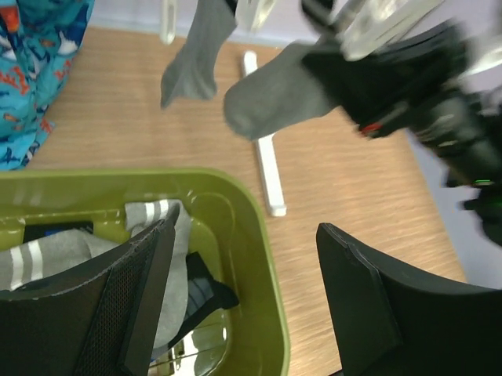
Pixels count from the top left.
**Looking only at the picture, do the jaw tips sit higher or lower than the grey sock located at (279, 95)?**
lower

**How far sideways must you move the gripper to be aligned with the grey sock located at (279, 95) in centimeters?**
right by 3.4

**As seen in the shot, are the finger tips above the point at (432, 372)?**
yes

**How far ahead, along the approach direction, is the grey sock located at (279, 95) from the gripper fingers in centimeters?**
20.2

